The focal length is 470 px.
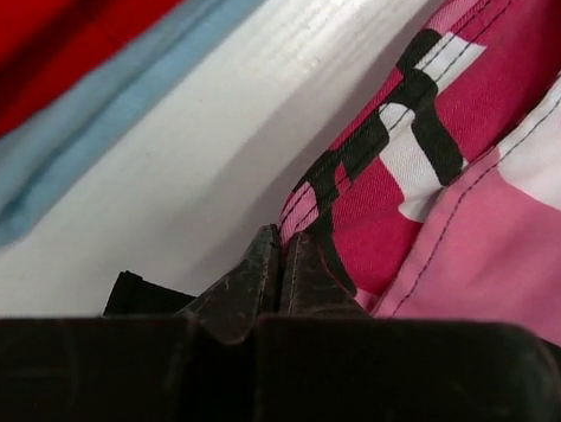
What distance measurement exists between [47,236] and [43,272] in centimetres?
1.4

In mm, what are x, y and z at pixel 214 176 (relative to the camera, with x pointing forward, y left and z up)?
(176, 24, 13)

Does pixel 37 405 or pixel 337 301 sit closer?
pixel 37 405

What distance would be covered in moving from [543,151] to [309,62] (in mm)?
91

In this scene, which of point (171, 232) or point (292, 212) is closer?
point (292, 212)

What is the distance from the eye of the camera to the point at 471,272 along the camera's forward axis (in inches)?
6.48

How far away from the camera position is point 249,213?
0.590ft

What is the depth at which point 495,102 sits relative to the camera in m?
0.155

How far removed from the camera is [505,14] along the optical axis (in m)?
0.147

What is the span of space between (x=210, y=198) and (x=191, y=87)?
0.041 metres

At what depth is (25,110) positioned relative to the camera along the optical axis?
0.147 m

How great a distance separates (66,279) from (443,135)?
149mm

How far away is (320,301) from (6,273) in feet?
0.475

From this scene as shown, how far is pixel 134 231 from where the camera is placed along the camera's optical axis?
0.180 meters

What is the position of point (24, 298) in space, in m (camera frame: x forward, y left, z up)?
(0.184, 0.098, -0.033)

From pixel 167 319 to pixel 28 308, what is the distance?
0.572ft

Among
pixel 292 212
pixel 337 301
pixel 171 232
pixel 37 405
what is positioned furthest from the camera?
pixel 171 232

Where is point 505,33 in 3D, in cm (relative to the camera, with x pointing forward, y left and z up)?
(15.0, -7.6, 6.0)

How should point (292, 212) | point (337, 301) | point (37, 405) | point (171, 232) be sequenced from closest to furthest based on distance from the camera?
point (37, 405)
point (337, 301)
point (292, 212)
point (171, 232)

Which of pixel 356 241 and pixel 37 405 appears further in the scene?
pixel 356 241

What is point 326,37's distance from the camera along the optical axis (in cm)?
16.4

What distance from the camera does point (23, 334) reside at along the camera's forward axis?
0.116ft

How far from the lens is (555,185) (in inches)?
6.55
